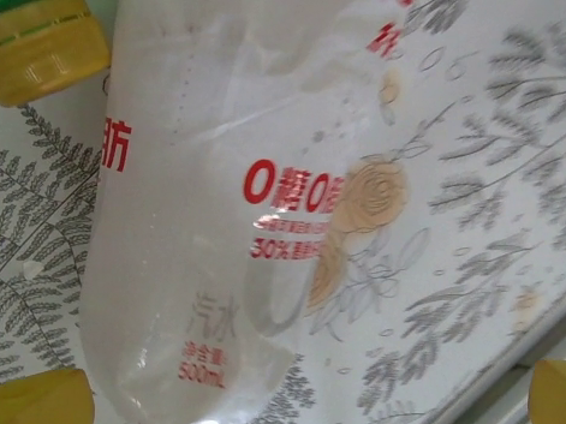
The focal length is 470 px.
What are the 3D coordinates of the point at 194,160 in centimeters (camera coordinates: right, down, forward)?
(-2.2, -1.3, 11.8)

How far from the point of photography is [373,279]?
0.192 metres

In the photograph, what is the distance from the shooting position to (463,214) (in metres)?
0.192

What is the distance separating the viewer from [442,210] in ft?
0.622

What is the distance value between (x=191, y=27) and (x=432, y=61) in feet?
0.323

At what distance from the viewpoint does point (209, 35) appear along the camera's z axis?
0.107 meters

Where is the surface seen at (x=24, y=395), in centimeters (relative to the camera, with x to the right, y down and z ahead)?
(-4.4, 3.2, 8.1)

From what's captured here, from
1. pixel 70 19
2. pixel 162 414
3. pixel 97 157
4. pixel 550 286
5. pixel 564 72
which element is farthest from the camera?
pixel 550 286

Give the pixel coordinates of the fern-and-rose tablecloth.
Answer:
[535, 108]

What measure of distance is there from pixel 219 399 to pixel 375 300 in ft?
0.286

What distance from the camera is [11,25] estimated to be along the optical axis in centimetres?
10.0

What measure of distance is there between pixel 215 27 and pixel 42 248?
0.323ft

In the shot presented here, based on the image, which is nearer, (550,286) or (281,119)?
(281,119)

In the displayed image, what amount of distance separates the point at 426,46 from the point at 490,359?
0.495 ft

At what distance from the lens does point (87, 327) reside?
0.426 ft

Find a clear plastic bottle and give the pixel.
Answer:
(222,168)

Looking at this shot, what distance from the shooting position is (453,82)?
17.4 cm

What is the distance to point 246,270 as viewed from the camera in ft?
0.428

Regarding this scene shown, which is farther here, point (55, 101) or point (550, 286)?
point (550, 286)
